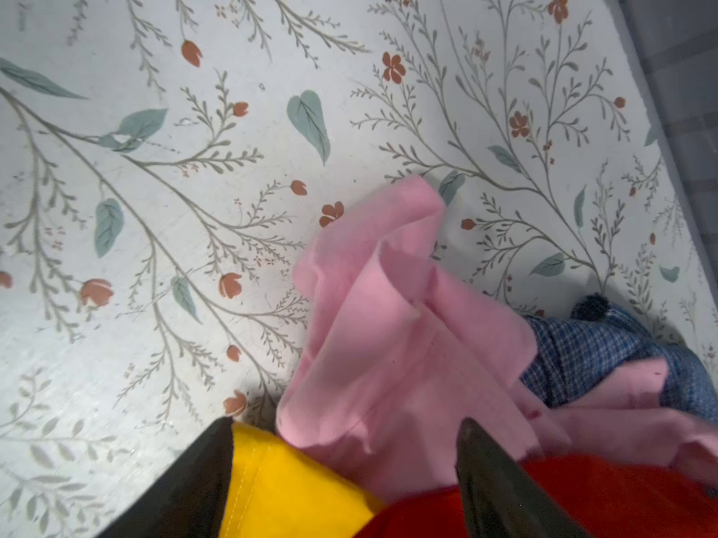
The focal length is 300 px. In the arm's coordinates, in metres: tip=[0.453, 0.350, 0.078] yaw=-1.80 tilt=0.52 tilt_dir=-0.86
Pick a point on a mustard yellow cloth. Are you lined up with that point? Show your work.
Mustard yellow cloth: pixel (288, 497)
Spot straight below the gripper: (319, 391)
Offset right in the image ≈ -0.010 m
Offset up in the image ≈ -0.053 m
Image right, in the arm's axes = (cos(yaw), sin(yaw)) = (cos(-1.80), sin(-1.80)) = (-0.227, -0.974)
Image up, in the arm's axes = (-sin(yaw), cos(yaw)) = (0.974, -0.227)
Move = offset right × image right + offset up × image up = -0.010 × (-0.227, -0.974) + (-0.053) × (0.974, -0.227) = (-0.049, 0.022) m
Goal = tip + move = (0.453, 0.350) + (-0.049, 0.022) = (0.404, 0.372) m
Distance to move = √((-0.049)² + 0.022²) = 0.054 m
Lined up (within 0.02 m)? 0.054 ≥ 0.02, so no
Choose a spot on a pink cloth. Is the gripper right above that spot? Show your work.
Pink cloth: pixel (417, 353)
Spot straight below the gripper: (319, 391)
Offset right in the image ≈ 0.045 m
Offset up in the image ≈ 0.009 m
Image right, in the arm's axes = (cos(yaw), sin(yaw)) = (cos(-1.80), sin(-1.80)) = (-0.227, -0.974)
Image up, in the arm's axes = (-sin(yaw), cos(yaw)) = (0.974, -0.227)
Move = offset right × image right + offset up × image up = 0.045 × (-0.227, -0.974) + 0.009 × (0.974, -0.227) = (-0.001, -0.046) m
Goal = tip + move = (0.453, 0.350) + (-0.001, -0.046) = (0.452, 0.304) m
Distance to move = √((-0.001)² + (-0.046)²) = 0.046 m
Lined up (within 0.02 m)? 0.046 ≥ 0.02, so no
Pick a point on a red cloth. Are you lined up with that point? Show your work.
Red cloth: pixel (632, 501)
Spot straight below the gripper: (319, 391)
Offset right in the image ≈ 0.115 m
Offset up in the image ≈ -0.040 m
Image right, in the arm's axes = (cos(yaw), sin(yaw)) = (cos(-1.80), sin(-1.80)) = (-0.227, -0.974)
Image up, in the arm's axes = (-sin(yaw), cos(yaw)) = (0.974, -0.227)
Move = offset right × image right + offset up × image up = 0.115 × (-0.227, -0.974) + (-0.040) × (0.974, -0.227) = (-0.065, -0.103) m
Goal = tip + move = (0.453, 0.350) + (-0.065, -0.103) = (0.388, 0.247) m
Distance to move = √((-0.065)² + (-0.103)²) = 0.122 m
Lined up (within 0.02 m)? 0.122 ≥ 0.02, so no
